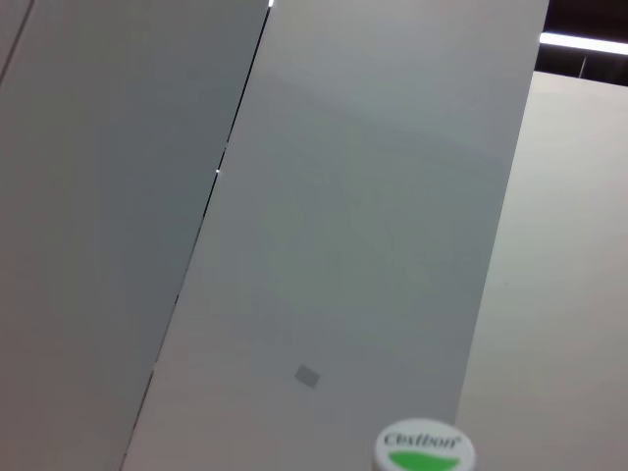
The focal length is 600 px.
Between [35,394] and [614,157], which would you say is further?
[614,157]

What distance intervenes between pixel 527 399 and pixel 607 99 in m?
1.481

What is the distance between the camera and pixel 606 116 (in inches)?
113.34

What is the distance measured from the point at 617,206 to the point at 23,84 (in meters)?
2.829

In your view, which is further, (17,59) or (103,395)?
(103,395)

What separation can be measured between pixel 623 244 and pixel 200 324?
247.0cm

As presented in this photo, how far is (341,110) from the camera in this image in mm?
879

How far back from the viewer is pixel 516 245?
2.743 meters

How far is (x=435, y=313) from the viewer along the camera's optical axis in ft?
2.698

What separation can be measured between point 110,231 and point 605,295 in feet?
8.423

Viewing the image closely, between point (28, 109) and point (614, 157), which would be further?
point (614, 157)

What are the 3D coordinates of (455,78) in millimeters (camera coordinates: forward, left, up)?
(883, -218, 236)

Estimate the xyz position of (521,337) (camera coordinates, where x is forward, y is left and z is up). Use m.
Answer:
(2.639, -0.937, -0.433)

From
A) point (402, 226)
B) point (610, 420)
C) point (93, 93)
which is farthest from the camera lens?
point (610, 420)

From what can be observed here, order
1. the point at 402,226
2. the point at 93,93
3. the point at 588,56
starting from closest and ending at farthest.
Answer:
the point at 93,93 → the point at 402,226 → the point at 588,56

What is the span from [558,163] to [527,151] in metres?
0.152

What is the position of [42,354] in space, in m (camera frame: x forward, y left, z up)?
(0.575, 0.252, -0.111)

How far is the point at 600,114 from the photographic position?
2.883m

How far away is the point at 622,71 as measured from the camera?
4.046m

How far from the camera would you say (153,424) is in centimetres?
80.6

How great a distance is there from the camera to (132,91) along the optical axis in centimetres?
61.4

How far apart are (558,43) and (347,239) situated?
3758mm

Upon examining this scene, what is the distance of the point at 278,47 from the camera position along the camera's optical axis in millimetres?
899
